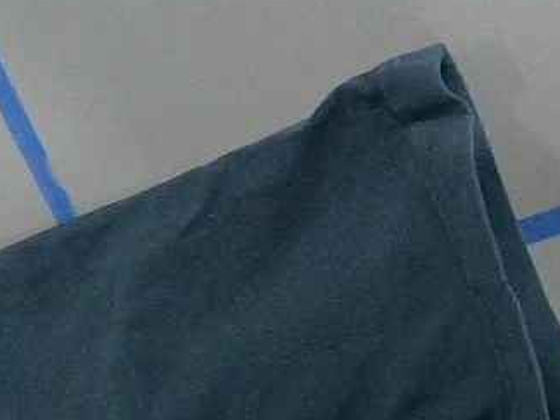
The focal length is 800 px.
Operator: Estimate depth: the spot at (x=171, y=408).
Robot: 317 mm
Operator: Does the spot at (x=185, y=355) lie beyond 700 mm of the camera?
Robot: nope
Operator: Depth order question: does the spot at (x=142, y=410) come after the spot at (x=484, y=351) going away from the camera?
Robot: yep
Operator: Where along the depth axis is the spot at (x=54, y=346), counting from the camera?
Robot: 321 mm
